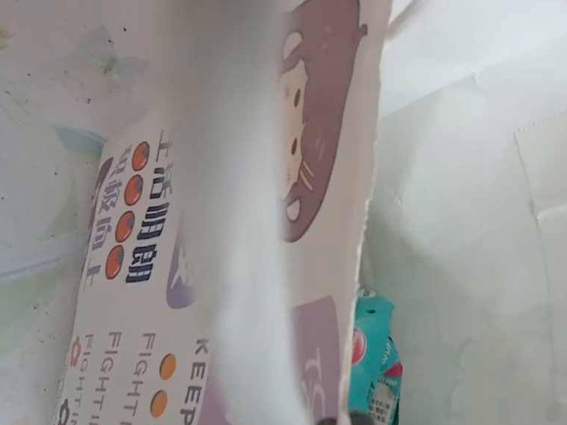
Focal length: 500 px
What distance separates the teal packet @ [377, 359] from pixel [548, 177]? Tell me briefly. Answer: roughly 0.119 metres
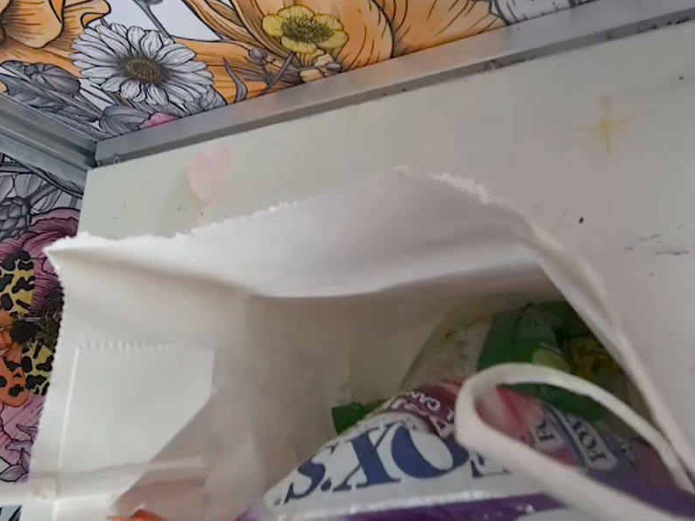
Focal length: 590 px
What distance separates pixel [324, 100] from pixel [613, 155]? Tell me briefly. Answer: roughly 0.236 metres
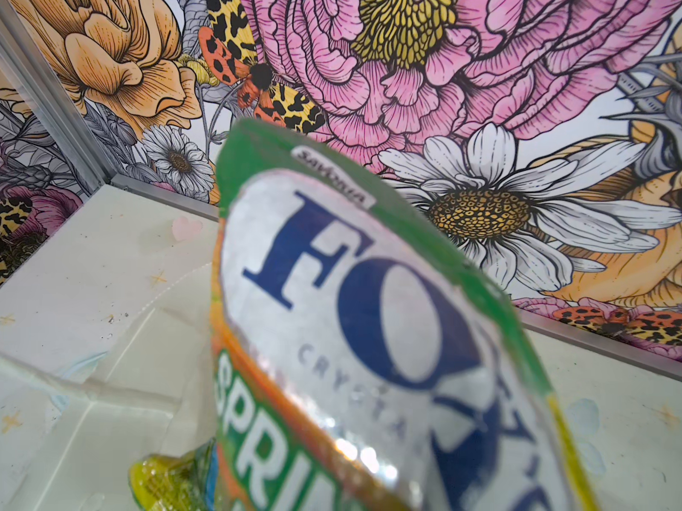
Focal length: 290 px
What distance separates pixel [515, 71] from pixel [70, 261]? Tell me briefly. Answer: roughly 0.589 metres
